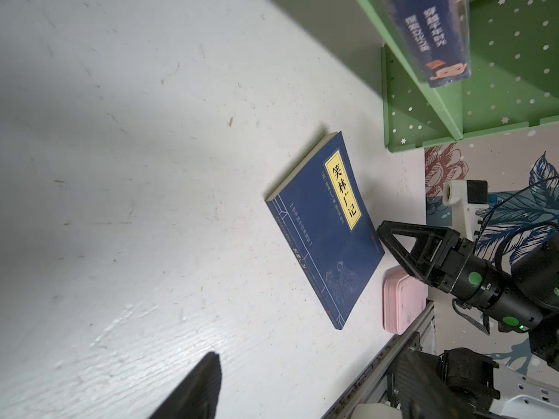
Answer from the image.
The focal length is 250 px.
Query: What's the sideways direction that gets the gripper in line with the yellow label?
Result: right
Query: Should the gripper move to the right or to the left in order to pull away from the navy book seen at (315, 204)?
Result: left
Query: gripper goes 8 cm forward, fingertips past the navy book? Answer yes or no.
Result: no
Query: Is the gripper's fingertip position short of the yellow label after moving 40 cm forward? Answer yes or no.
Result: no
